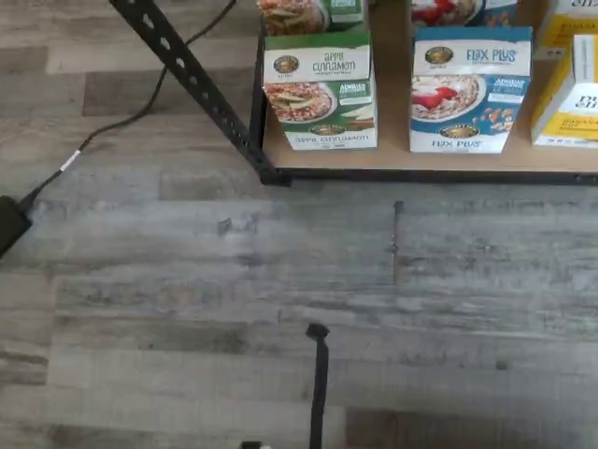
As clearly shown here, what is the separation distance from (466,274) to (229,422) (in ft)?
1.40

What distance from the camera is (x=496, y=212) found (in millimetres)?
853

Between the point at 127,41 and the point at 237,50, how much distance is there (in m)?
0.21

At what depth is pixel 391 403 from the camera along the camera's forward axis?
32.79 inches

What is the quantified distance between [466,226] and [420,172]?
11.5 centimetres

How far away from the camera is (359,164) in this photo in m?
0.82

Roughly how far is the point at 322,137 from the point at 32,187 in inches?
22.00

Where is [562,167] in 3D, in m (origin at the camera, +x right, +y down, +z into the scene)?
(0.349, -0.091, 0.776)

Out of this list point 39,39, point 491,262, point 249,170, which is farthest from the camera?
point 39,39

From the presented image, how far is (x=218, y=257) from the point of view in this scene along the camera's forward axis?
919mm

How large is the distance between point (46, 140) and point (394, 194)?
628 millimetres

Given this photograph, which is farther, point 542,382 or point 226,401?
point 226,401

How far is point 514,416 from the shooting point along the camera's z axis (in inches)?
31.53

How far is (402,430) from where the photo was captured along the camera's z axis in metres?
0.82

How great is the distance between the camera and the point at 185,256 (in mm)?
930

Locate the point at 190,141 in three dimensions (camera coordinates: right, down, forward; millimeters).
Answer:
(-200, -159, 965)

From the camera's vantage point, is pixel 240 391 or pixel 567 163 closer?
pixel 567 163

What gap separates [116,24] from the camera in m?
1.03

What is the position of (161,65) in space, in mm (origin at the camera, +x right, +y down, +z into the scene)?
(-258, -299, 1001)

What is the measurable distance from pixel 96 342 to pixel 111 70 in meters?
0.48

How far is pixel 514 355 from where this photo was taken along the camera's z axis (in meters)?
0.81

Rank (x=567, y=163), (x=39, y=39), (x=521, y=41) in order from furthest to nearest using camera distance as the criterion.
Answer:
(x=39, y=39) > (x=567, y=163) > (x=521, y=41)
